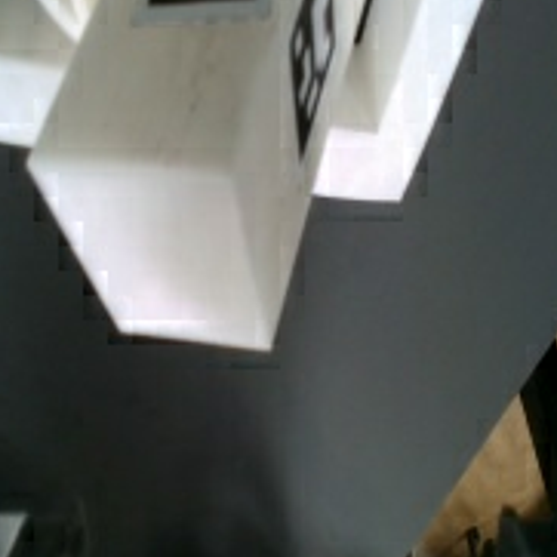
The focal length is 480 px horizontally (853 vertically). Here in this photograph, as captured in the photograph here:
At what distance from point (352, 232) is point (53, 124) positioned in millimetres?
187

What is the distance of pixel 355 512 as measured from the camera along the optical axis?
1.378ft

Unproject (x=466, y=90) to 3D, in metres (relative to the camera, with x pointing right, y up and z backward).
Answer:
(0.082, 0.046, -0.218)

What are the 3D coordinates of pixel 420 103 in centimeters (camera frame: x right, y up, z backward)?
(5.1, 3.6, -17.8)

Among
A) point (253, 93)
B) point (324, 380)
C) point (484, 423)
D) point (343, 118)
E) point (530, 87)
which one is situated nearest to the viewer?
point (253, 93)

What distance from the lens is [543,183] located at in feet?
0.831

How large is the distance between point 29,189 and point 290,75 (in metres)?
0.162

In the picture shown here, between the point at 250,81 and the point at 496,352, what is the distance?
0.962ft

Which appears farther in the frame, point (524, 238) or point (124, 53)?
point (524, 238)

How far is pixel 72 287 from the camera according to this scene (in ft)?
0.794

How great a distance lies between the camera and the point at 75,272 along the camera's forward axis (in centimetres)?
23.7

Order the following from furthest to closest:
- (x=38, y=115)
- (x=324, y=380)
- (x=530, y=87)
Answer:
(x=324, y=380)
(x=530, y=87)
(x=38, y=115)

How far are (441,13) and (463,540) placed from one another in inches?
100.97

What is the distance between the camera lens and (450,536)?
241.3 cm

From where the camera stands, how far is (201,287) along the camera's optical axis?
0.298 ft

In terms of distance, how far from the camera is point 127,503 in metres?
0.358

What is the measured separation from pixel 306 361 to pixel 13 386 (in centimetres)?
17.1

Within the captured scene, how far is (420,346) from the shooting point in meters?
0.311

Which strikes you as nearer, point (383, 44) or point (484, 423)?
point (383, 44)

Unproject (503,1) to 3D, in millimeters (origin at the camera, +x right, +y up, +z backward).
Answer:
(89, 62, -199)

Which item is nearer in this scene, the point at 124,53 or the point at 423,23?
the point at 124,53

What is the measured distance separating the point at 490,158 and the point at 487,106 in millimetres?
21

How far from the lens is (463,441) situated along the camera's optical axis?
1.254 feet
